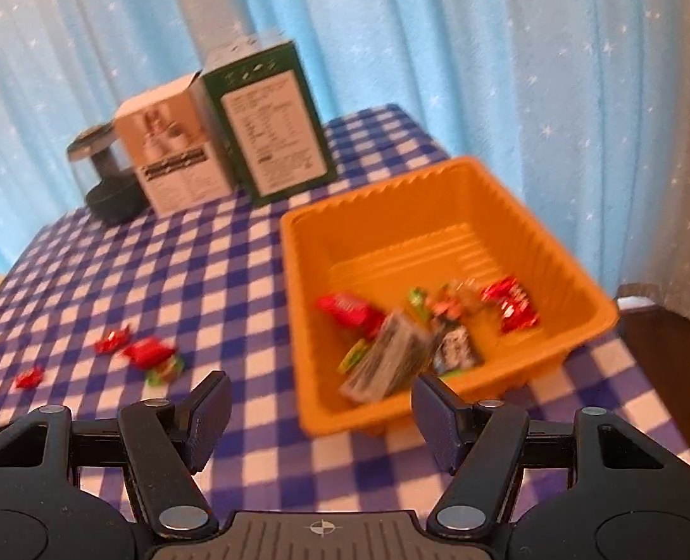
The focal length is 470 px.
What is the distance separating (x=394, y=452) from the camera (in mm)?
320

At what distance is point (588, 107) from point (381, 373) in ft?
2.493

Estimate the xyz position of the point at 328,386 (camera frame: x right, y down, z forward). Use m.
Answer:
(-0.011, 0.074, 0.324)

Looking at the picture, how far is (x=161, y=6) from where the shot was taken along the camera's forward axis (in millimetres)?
824

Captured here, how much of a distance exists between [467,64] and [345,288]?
0.590m

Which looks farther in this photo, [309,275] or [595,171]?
[595,171]

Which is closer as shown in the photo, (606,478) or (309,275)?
(606,478)

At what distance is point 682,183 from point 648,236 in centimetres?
17.8

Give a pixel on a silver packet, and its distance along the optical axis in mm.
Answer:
(387, 356), 347 mm

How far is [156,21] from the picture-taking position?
33.15 inches

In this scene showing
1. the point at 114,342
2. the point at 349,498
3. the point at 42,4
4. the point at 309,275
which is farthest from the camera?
the point at 42,4

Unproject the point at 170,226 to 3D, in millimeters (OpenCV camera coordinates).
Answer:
(-262, -80, 681)

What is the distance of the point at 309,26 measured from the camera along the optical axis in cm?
80.3

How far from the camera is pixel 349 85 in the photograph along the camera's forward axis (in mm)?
838

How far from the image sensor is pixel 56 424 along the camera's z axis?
74 mm

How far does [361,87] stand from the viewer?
0.840 metres

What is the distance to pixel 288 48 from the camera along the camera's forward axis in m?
0.529

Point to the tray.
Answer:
[387,222]

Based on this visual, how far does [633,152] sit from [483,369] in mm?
883
